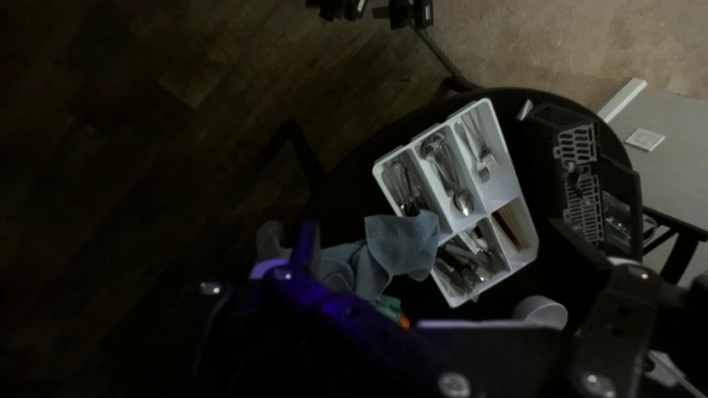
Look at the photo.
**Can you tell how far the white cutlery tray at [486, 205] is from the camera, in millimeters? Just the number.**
902

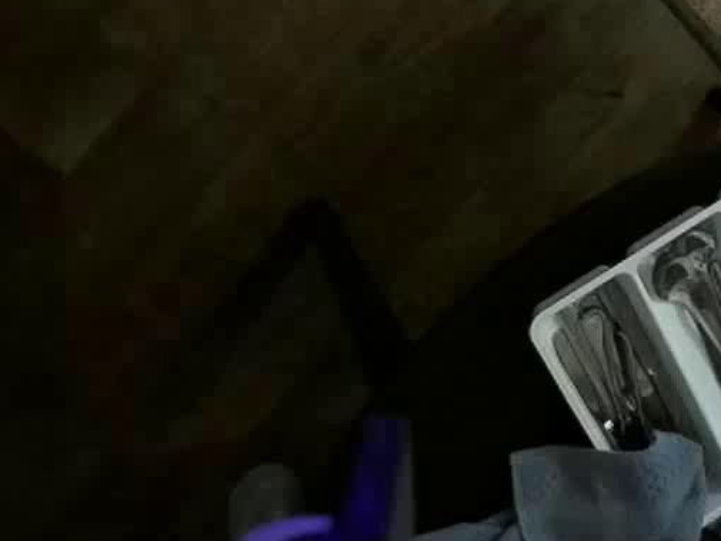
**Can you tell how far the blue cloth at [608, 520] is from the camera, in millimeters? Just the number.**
840

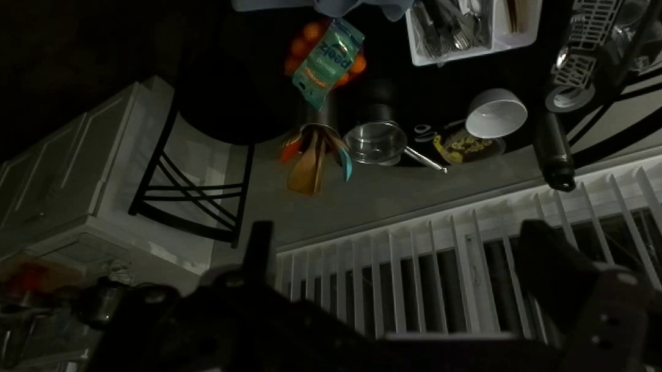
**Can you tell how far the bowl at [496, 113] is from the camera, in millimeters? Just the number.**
1324

